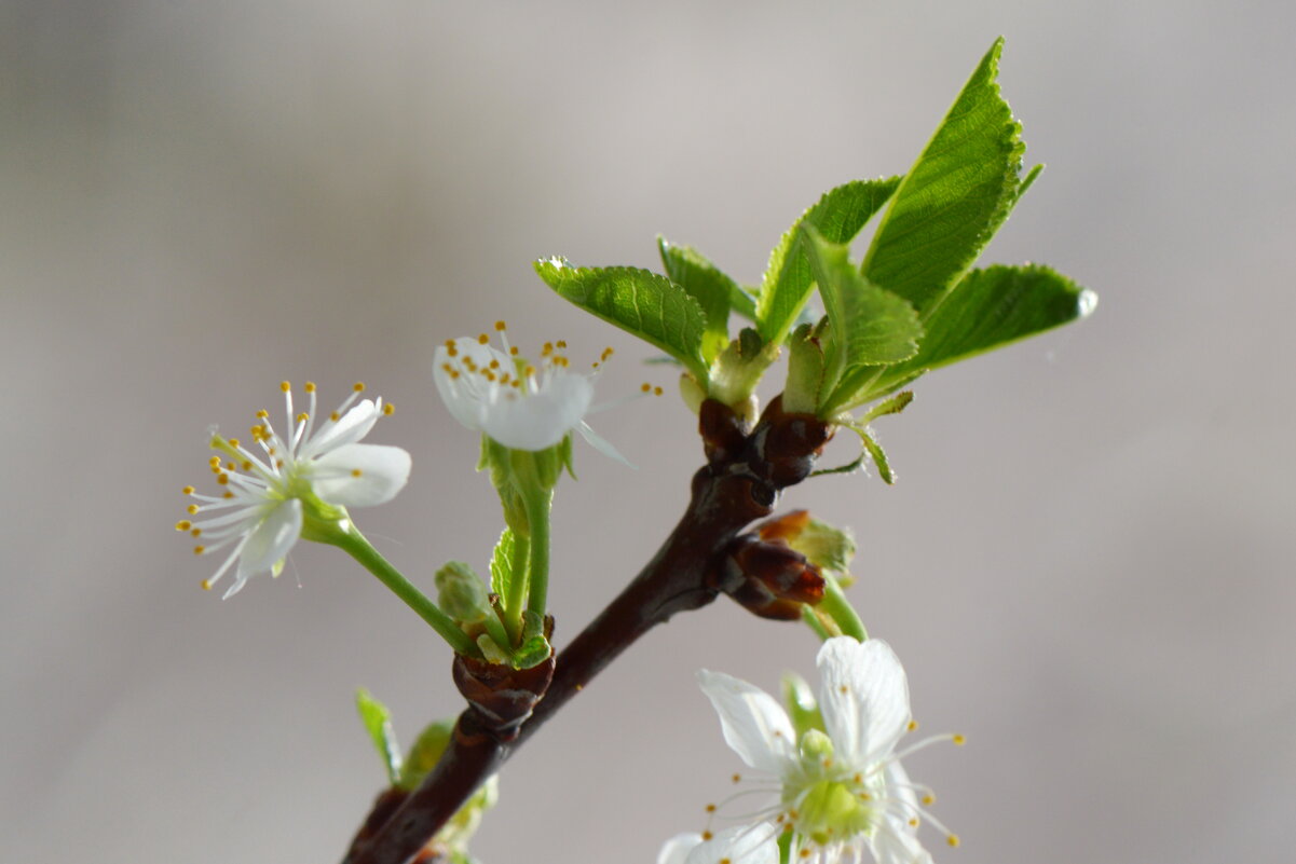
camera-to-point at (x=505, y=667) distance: 14.4 cm.
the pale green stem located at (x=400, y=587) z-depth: 14.3 cm.
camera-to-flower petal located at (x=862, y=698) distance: 15.1 cm.
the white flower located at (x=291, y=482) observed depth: 15.6 cm.
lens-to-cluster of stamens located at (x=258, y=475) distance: 16.5 cm.
